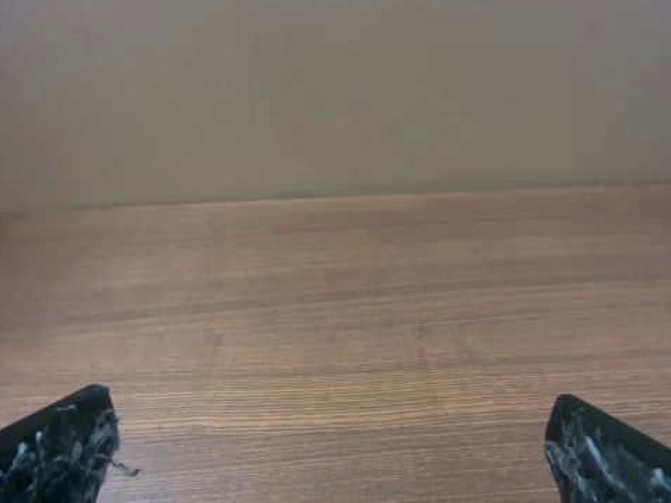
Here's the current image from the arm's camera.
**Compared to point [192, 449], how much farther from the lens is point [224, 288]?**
157 millimeters

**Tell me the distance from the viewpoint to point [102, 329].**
396 millimeters

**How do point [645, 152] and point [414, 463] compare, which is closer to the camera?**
point [414, 463]

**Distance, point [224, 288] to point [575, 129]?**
497 millimeters

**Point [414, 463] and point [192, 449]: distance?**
140 millimeters

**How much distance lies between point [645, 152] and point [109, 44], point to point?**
708 millimeters

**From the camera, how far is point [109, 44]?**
531 millimeters

